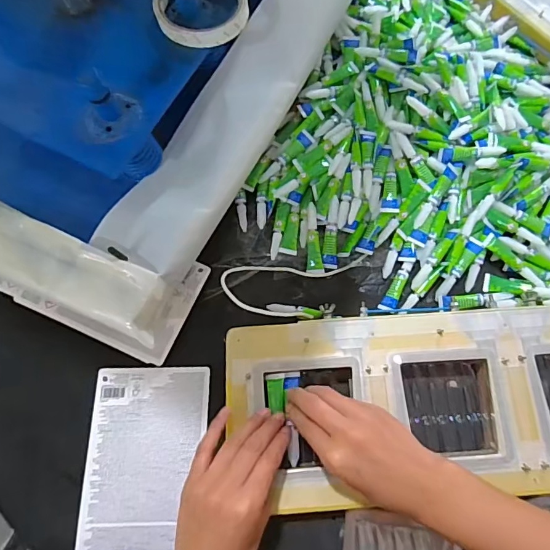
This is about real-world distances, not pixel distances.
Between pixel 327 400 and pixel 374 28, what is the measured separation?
1.499 ft

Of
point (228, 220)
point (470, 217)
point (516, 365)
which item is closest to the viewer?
point (516, 365)

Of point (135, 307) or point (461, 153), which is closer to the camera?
point (135, 307)

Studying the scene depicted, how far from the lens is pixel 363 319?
0.451 meters

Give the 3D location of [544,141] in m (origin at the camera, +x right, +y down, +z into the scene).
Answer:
(0.328, -0.162, 0.501)

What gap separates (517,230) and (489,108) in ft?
0.506

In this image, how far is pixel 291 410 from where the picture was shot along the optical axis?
1.374ft

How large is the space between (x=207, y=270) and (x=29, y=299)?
183 mm

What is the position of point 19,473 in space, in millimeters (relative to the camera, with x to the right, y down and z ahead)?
(-248, 192, 473)

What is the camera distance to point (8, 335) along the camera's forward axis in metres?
0.493

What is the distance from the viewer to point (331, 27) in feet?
1.705

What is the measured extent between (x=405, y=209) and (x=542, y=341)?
19.3cm

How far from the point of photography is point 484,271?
489 millimetres

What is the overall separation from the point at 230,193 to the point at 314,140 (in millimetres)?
131

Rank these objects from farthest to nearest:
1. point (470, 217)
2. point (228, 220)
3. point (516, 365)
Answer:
point (228, 220), point (470, 217), point (516, 365)

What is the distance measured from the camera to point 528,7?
534mm

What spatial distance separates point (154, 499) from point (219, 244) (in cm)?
26.4

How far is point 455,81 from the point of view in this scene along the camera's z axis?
0.495 metres

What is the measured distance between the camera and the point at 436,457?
36.6 centimetres

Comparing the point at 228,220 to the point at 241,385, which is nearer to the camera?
the point at 241,385

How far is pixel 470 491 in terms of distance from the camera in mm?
353

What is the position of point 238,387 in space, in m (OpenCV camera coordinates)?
(-0.034, 0.107, 0.442)

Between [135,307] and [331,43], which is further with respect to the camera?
[331,43]
